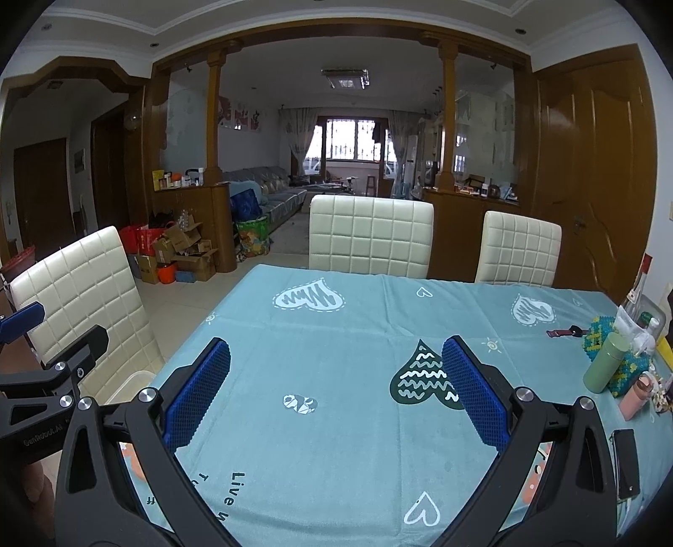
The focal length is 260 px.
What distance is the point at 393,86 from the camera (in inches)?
138.17

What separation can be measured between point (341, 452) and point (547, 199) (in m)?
2.148

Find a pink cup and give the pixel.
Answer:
(635,396)

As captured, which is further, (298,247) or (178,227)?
(298,247)

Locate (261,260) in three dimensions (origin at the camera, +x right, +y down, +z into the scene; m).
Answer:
(-0.787, -0.105, 2.695)

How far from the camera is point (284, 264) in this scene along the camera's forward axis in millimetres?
2618

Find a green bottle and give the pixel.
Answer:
[605,362]

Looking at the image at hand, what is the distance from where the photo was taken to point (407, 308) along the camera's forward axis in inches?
22.86

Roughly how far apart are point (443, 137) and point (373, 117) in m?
3.700

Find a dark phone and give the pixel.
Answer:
(627,463)

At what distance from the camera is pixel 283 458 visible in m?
0.255

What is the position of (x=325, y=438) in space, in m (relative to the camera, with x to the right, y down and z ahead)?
(-0.013, 0.219, 0.288)

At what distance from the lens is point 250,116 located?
3918 millimetres

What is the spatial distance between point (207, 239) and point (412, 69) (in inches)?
135.51

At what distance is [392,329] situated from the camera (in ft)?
1.668

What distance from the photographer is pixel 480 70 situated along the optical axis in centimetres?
178.9

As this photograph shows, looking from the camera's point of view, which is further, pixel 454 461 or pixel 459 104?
pixel 459 104

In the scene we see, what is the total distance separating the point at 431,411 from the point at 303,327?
291 millimetres

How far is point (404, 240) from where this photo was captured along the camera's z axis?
0.795 m
